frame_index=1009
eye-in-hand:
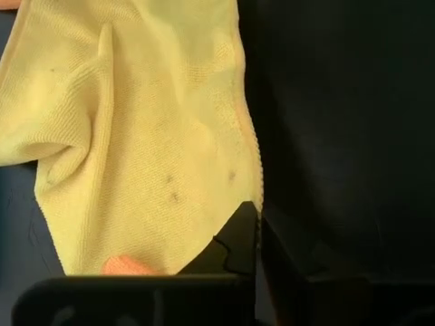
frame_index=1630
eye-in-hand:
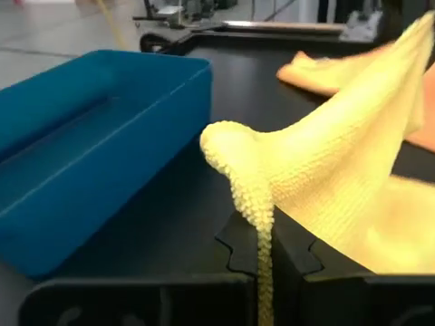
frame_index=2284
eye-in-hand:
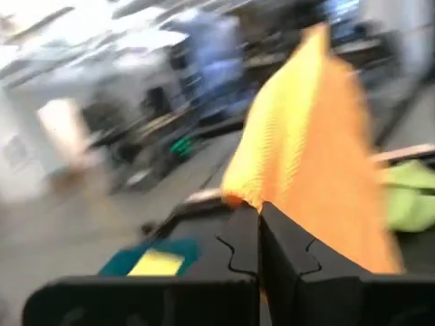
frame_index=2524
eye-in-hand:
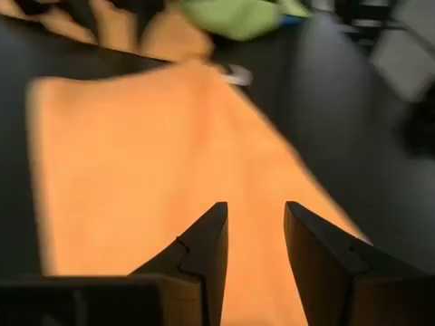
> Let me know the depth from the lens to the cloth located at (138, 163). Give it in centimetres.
Roughly 25.1 cm.
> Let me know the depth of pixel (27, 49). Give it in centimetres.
Roughly 37.7 cm.
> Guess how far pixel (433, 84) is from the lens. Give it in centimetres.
Roughly 26.8 cm.
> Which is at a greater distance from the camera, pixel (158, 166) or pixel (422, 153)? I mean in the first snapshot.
Pixel (158, 166).
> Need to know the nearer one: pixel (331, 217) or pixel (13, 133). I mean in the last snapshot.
Pixel (331, 217).
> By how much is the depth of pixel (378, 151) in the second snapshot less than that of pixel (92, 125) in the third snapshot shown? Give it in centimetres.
453.1 cm.
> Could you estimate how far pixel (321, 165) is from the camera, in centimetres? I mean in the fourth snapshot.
Roughly 25.5 cm.
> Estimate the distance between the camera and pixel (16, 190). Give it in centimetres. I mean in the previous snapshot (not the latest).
Roughly 480.7 cm.
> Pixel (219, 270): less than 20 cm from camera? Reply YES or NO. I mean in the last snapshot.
YES.
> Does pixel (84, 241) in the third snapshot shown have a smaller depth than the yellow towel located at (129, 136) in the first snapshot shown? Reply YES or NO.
NO.
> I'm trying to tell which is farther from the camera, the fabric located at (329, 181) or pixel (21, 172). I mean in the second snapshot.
Pixel (21, 172).
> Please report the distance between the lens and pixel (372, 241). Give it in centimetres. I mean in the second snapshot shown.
Roughly 18.3 cm.
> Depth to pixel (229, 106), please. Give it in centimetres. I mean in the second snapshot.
Roughly 37.2 cm.
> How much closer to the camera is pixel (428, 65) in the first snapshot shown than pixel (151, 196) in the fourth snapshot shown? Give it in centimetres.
7.8 cm.
